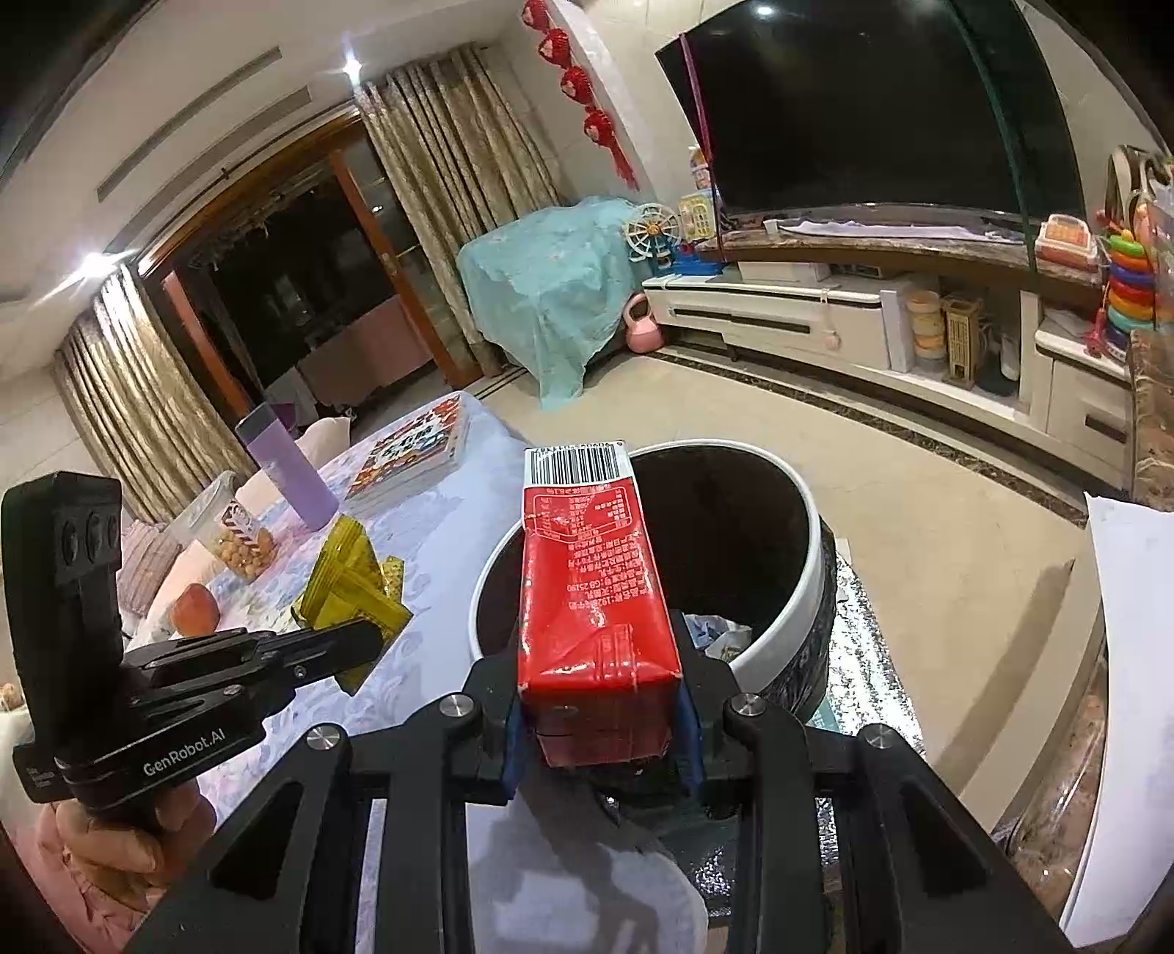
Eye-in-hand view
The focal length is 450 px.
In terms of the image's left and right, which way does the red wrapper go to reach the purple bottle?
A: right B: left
B: left

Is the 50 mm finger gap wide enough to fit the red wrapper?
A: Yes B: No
A: Yes

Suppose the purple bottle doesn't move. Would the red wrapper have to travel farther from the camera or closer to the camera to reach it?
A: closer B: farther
B: farther

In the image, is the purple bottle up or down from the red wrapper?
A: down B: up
B: up

